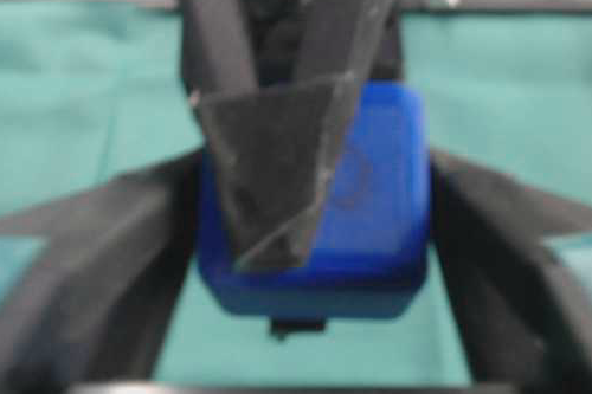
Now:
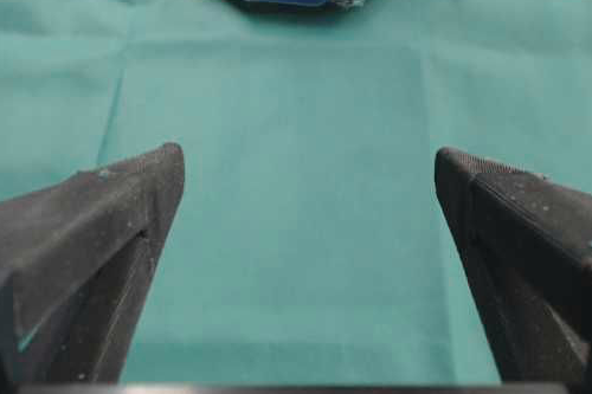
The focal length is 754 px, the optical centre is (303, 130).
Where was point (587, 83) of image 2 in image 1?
[577, 112]
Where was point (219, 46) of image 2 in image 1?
hidden
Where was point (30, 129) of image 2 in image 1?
[26, 166]
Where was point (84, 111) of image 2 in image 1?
[80, 148]
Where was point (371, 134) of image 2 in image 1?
hidden
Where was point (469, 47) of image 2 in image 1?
[460, 79]
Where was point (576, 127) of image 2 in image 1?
[567, 155]
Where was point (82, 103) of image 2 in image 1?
[77, 140]
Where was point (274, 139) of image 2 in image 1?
hidden
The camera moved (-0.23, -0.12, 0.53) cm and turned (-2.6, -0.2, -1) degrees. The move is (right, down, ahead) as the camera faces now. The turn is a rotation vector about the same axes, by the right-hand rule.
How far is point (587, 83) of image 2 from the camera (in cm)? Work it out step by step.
Match in image 1: (577, 112)
Lens distortion: small
Without the rotation = (577, 112) rotated by (2.6, 0.2, 1) degrees = (581, 82)
Shift in x = 581 - 587 = -6 px, too small to triangulate
Depth by eye ≈ 61.0 cm
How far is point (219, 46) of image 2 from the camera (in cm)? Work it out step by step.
Match in image 1: hidden, so can't triangulate
Depth by eye ≈ 62.5 cm
